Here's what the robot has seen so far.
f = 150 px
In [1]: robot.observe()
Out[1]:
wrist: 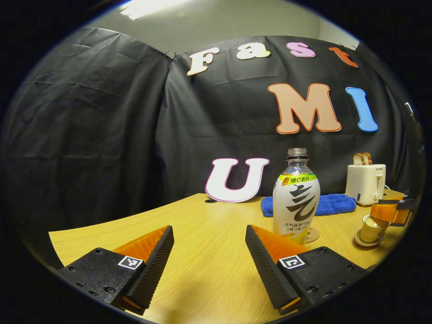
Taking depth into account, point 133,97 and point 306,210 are 100 cm apart.
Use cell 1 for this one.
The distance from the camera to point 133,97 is 71 cm.
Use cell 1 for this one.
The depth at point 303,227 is 18 cm.
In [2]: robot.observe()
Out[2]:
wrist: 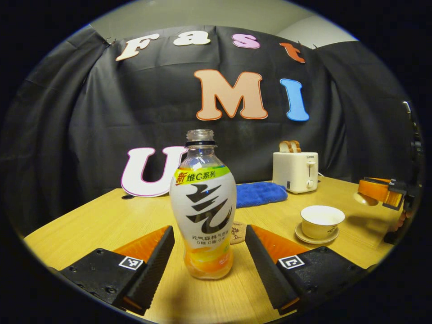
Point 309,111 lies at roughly 70 cm from the camera.
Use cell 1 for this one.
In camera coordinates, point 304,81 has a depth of 58 cm.
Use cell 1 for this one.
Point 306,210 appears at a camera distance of 17 cm.
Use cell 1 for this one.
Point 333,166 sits 59 cm from the camera.
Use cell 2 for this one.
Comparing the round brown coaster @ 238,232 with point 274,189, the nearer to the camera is the round brown coaster @ 238,232.
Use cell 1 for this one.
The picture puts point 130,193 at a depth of 70 cm.
